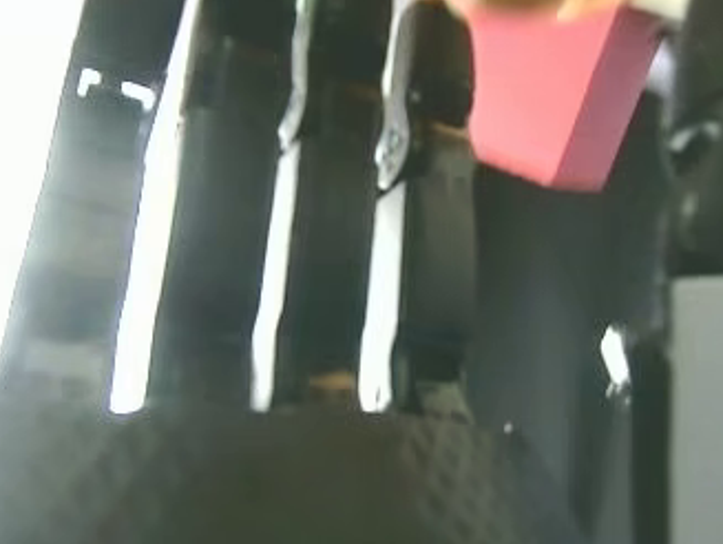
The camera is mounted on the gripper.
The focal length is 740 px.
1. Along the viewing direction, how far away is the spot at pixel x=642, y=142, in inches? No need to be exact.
38in
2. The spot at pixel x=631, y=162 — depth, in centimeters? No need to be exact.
98cm
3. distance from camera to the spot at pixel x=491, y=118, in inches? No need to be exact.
16in
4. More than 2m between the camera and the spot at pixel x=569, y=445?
no
